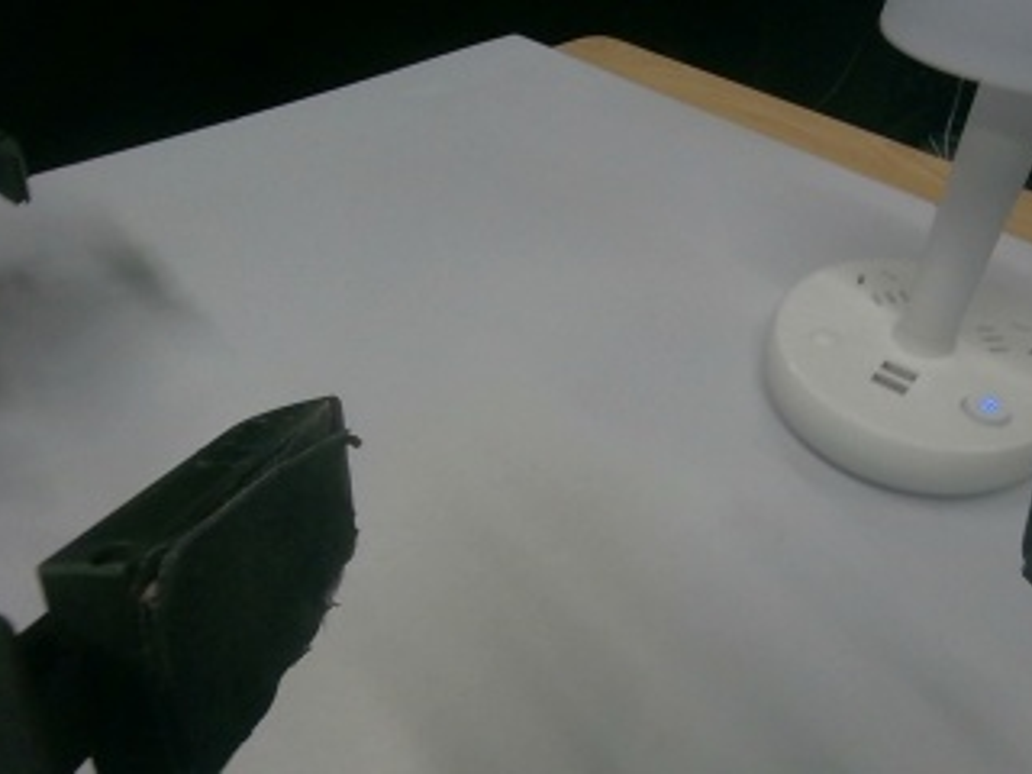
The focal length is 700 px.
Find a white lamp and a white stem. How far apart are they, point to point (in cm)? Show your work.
White lamp: at (920, 372), depth ≈ 26.2 cm
White stem: at (1011, 117), depth ≈ 20.5 cm
Gap in the image plane ≈ 7.4 cm
Depth gap = 26.2 - 20.5 = 5.7 cm
Distance = √(gap in the image plane² + depth gap²) = √(7.4² + 5.7²) = 9.3 cm
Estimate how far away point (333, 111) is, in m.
0.493
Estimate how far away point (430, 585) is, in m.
0.232
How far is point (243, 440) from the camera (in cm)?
7.5
